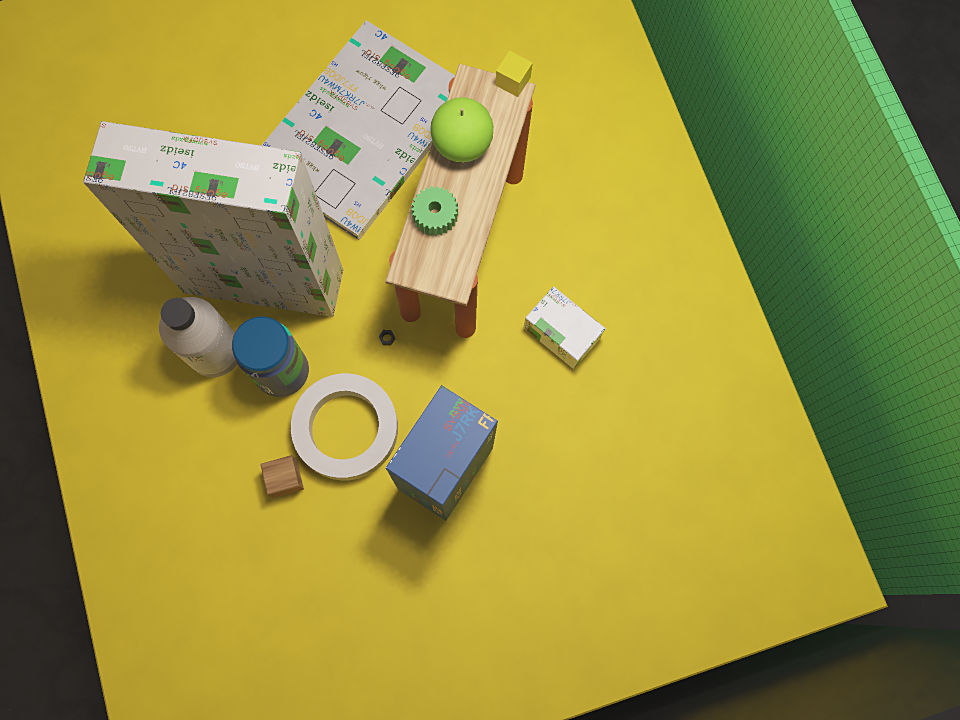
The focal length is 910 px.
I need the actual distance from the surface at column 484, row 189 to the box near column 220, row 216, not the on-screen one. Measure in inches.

10.3

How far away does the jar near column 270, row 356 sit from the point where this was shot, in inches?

35.8

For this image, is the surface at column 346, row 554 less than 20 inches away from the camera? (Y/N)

N

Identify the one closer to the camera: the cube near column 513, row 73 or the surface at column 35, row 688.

cube near column 513, row 73

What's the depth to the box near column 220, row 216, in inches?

31.3

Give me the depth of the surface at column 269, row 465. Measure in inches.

38.0

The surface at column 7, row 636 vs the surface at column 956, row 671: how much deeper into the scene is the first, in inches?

31.6

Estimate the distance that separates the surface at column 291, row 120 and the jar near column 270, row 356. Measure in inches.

13.1

